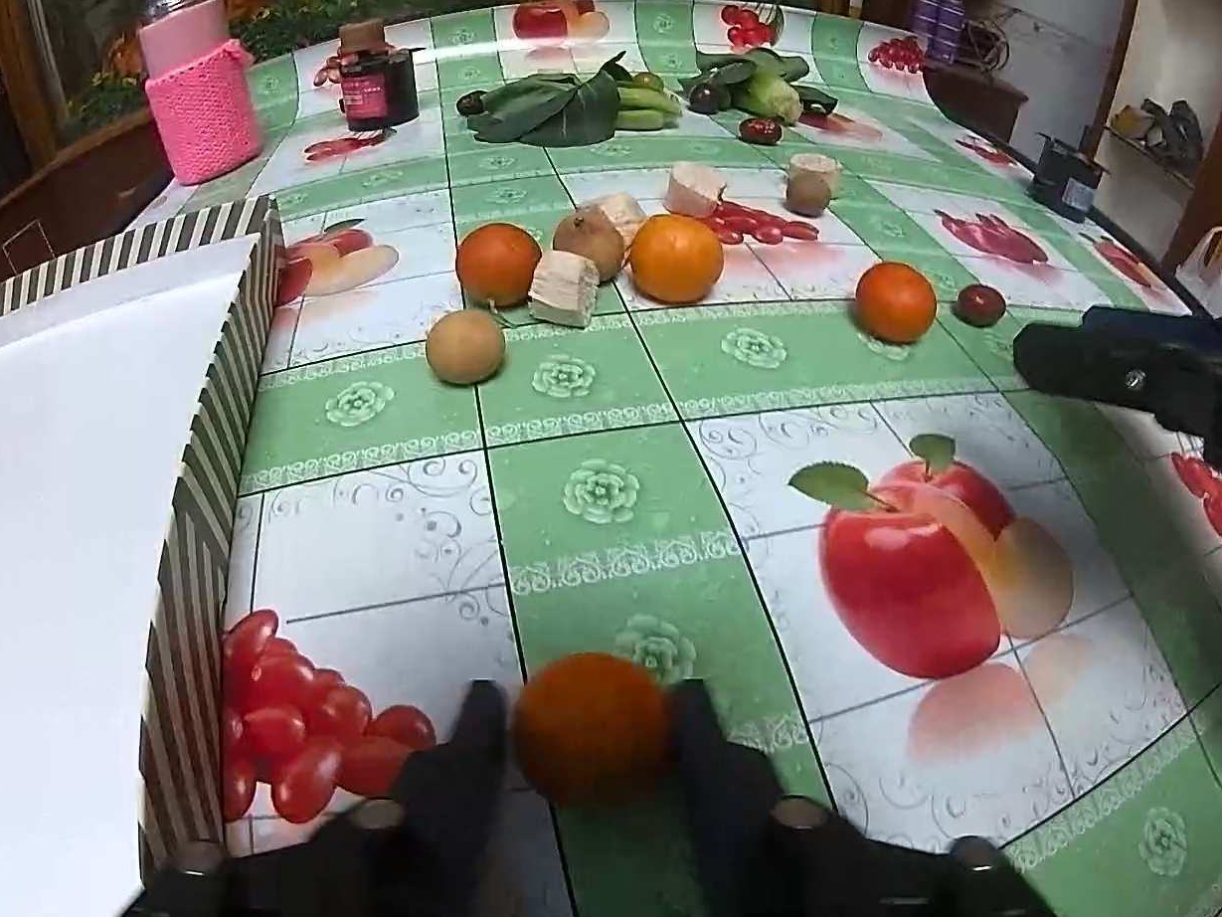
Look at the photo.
range the tan round fruit at pixel (463,346) to the orange at pixel (673,257) (centimetres): 8
